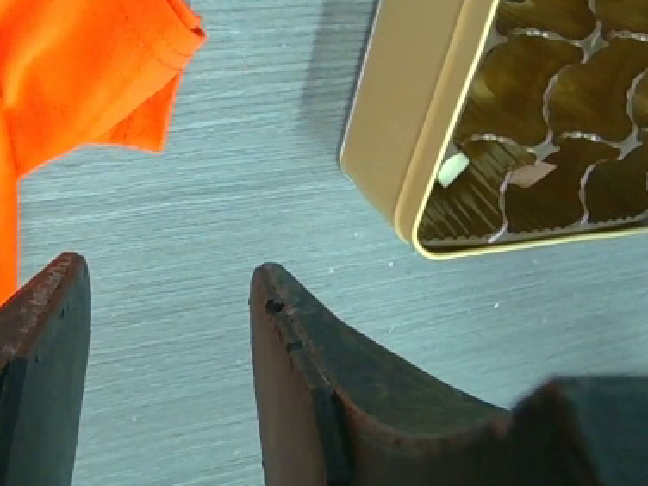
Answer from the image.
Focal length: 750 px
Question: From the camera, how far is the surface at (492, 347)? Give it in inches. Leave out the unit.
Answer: 19.0

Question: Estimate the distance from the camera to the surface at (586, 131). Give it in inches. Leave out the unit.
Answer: 11.8

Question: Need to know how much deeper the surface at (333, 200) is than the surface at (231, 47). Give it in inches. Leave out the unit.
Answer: 2.9

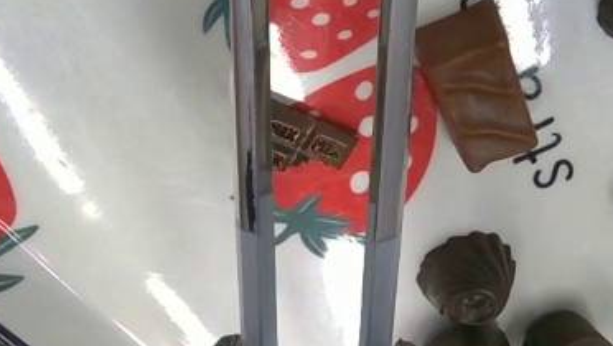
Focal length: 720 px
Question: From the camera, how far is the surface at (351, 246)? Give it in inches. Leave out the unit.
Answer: 8.3

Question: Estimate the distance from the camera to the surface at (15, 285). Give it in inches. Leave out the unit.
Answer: 8.1

